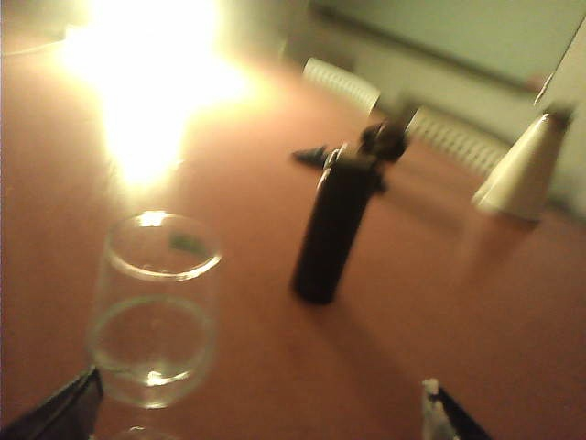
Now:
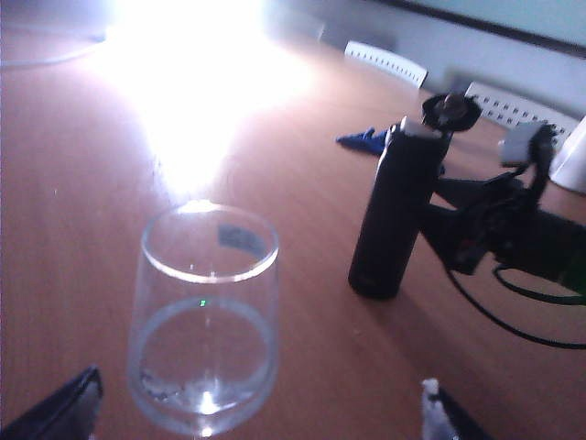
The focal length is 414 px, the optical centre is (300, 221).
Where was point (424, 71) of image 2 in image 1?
[378, 92]
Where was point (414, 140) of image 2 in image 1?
[349, 168]
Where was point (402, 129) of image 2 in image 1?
[340, 156]
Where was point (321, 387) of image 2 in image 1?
[259, 378]
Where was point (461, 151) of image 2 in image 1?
[405, 171]
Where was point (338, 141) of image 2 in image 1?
[290, 155]
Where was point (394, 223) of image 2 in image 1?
[332, 234]
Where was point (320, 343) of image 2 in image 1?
[261, 340]
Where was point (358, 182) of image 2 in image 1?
[307, 195]
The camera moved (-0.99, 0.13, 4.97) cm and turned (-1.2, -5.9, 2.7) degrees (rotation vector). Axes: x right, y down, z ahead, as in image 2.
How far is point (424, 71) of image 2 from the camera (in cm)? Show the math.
Match in image 1: (378, 92)
Lens distortion: small
With the camera's turn undone = (378, 92) rotated by (1.2, 5.9, -2.7) degrees = (417, 74)
Disparity in x = 417 - 424 = -7 px, too small to triangulate
Depth: about 153.5 cm
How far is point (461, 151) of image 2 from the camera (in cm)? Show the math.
Match in image 1: (405, 171)
Lens distortion: small
With the camera's turn undone = (405, 171) rotated by (1.2, 5.9, -2.7) degrees = (449, 154)
Disparity in x = 449 - 461 = -12 px
Pixels from centre = 449 - 300 = 149 px
Depth = (focal length * move right - pixels from centre * move ahead) / disparity = (414 * (-0.99) - 149 * 4.97) / (-12) = (-409.86 - 740.53) / (-12) = -1150.39 / (-12) = 95.9 cm
